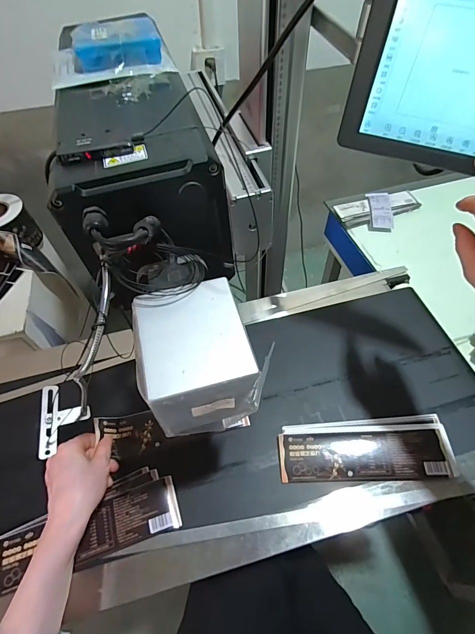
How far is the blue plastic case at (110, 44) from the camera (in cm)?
45.1
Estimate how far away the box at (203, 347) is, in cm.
33.7
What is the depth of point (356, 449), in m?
0.477
